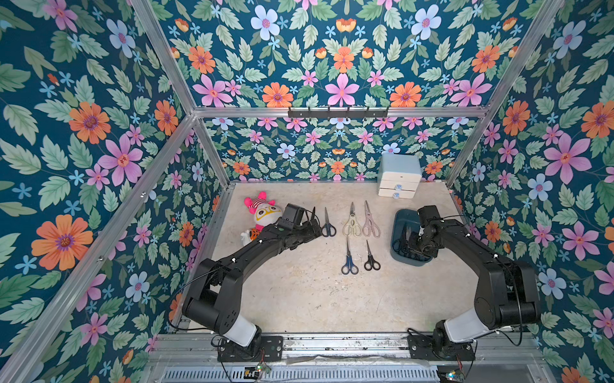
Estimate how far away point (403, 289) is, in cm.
87.8
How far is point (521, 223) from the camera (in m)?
0.825
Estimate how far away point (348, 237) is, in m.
1.011
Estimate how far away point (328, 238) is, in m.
1.012
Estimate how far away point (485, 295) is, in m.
0.471
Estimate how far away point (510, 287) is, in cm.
49.5
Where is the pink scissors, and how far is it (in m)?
(370, 228), 1.052 m
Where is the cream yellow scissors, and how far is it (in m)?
(352, 226), 1.041 m
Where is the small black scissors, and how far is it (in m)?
(371, 263), 0.938 m
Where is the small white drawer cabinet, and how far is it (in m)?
(398, 175), 1.060 m
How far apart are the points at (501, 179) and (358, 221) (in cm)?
58.3
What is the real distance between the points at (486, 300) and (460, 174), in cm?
87.4
